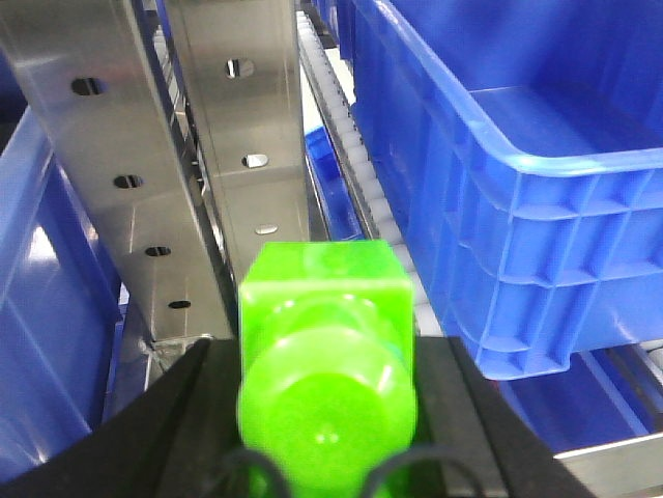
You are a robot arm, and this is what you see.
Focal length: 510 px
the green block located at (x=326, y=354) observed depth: 82 mm.
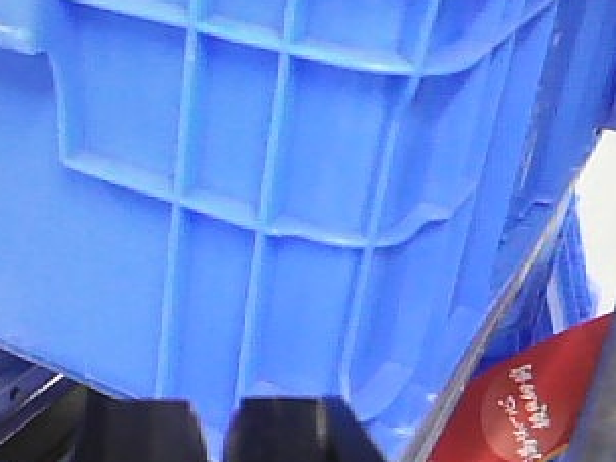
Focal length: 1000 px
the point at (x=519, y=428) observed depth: 884 mm.
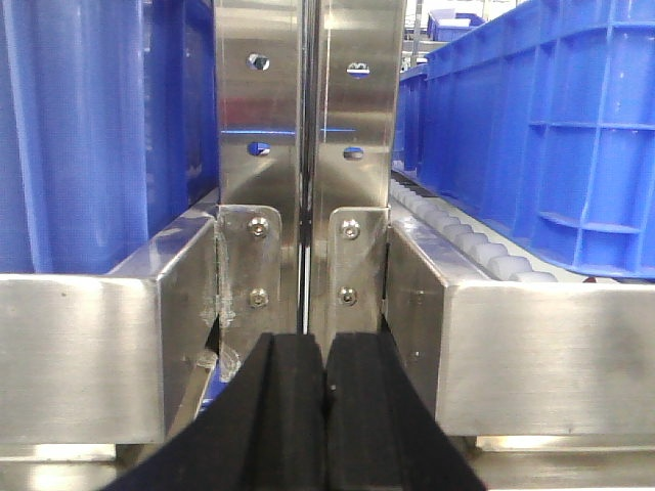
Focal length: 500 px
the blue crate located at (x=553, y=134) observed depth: 302 mm.
